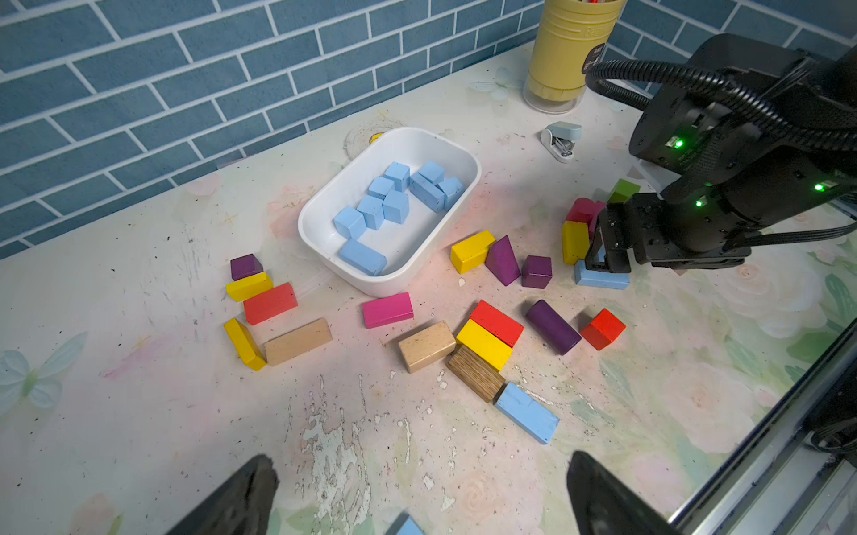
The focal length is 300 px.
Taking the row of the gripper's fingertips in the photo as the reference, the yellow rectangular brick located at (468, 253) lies above it.
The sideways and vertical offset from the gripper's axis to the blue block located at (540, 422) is 12.4 cm right and 16.6 cm down.
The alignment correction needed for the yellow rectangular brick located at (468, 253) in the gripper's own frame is 6.4 cm right and 5.1 cm down.
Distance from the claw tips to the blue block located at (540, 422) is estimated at 25.7 cm.
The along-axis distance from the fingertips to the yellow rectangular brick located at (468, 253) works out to 30.0 cm.
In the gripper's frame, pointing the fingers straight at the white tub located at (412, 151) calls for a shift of 1.0 cm left and 5.4 cm up.
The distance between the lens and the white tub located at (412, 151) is 45.2 cm.
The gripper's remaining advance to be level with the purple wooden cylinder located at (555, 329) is 21.8 cm.
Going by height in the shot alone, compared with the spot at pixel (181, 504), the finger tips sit higher.
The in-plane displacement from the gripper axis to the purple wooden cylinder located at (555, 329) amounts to 15.3 cm right and 10.5 cm down.
